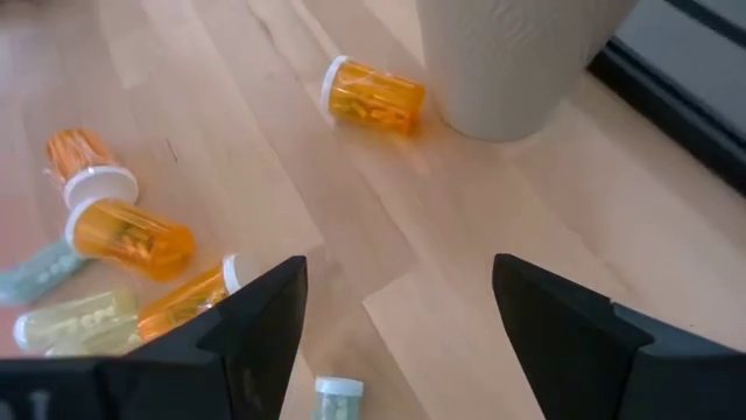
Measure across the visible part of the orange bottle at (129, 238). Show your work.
True span ≈ 3.8 cm
Endpoints: (121, 263), (140, 209)
Span in the image = √((140 - 121)² + (263 - 209)²) = 57 px
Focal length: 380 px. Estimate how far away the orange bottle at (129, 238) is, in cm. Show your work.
Distance = focal length · true span / span in the image = 380 · 3.8 / 57 = 25.3 cm
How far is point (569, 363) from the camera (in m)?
0.073
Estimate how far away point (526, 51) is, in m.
0.188
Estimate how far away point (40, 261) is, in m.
0.261
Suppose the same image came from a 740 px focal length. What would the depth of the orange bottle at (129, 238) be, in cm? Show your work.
Distance = focal length · true span / span in the image = 740 · 3.8 / 57 = 49.3 cm
